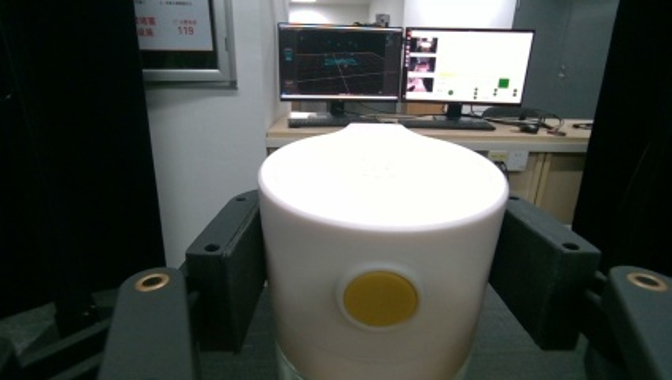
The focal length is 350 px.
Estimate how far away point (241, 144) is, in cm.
132.7
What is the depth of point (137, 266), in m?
1.369
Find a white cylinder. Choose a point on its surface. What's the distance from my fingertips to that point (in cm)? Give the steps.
Where the fingertips would meet: at (365, 213), depth ≈ 11.4 cm
White cylinder: at (381, 262), depth ≈ 6.4 cm
Ahead = object depth − fingertip depth = 6.4 − 11.4 = -5.0 cm
Right of the fingertips ≈ -0.1 cm
Down from the fingertips ≈ 0.6 cm
Straight-line distance = √(ahead² + right² + down²) = √((-5.0)² + (-0.1)² + 0.6²) = 5.0 cm
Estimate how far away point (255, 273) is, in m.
0.084
